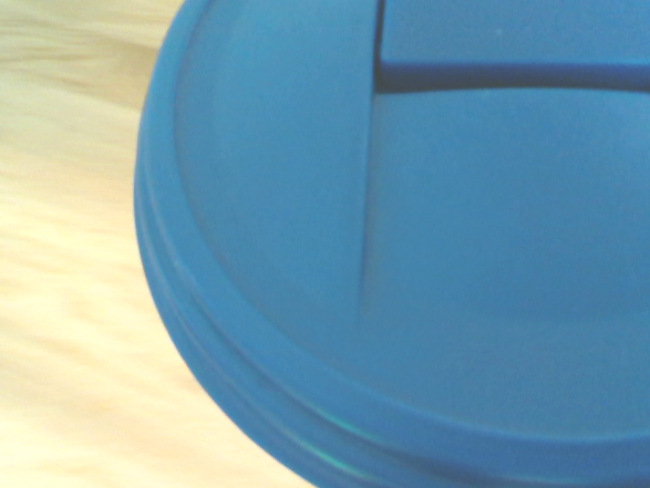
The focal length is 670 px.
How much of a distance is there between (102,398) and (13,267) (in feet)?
0.33

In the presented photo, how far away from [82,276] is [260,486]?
0.16m

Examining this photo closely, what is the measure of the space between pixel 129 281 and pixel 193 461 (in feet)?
0.36

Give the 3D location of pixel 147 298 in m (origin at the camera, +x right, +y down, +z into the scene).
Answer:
(-0.103, 0.032, 0.391)

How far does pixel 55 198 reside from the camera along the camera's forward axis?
416mm

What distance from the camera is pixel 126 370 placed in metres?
0.37

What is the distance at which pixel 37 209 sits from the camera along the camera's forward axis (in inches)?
16.27

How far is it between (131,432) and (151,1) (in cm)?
29.9

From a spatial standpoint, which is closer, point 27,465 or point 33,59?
point 27,465

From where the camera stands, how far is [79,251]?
0.40m

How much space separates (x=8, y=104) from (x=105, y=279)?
5.72 inches

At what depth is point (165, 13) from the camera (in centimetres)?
47.6

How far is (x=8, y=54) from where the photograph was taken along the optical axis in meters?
0.46

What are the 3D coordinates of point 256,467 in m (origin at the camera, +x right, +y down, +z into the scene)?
(-0.036, 0.118, 0.354)

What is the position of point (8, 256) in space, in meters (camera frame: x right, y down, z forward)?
(-0.188, 0.007, 0.401)

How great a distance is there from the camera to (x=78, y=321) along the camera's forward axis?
0.39m

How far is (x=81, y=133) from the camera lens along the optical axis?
0.43 m

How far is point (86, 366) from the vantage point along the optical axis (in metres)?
0.37

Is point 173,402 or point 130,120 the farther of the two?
point 130,120

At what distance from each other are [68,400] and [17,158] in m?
0.16

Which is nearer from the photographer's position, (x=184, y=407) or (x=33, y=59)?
(x=184, y=407)
